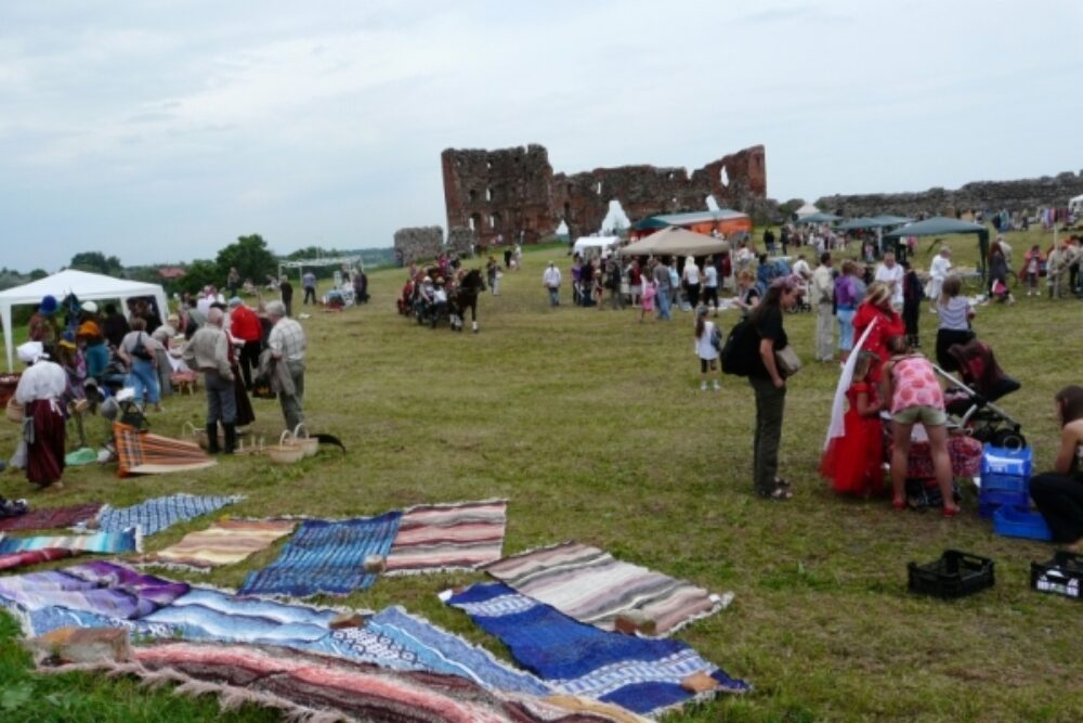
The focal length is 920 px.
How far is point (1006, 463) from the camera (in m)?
6.805
